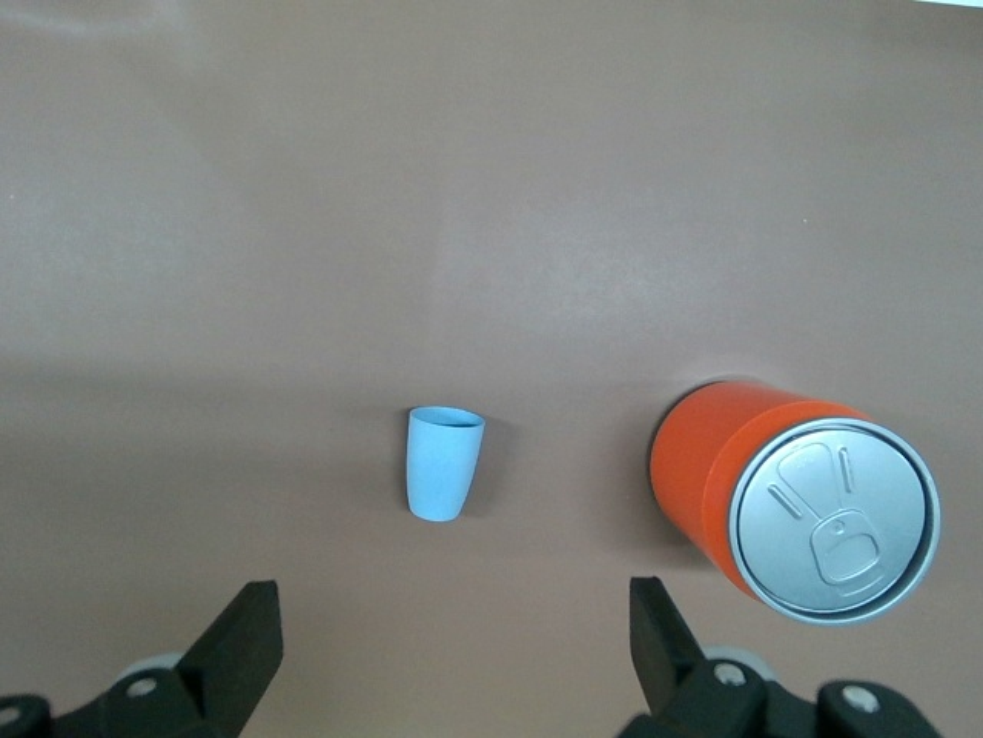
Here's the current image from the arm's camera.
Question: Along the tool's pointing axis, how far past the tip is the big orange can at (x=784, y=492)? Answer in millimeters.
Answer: 286

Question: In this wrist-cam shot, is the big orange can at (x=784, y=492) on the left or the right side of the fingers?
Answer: right

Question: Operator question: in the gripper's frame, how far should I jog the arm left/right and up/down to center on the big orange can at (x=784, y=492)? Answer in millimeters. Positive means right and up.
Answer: 237, -68

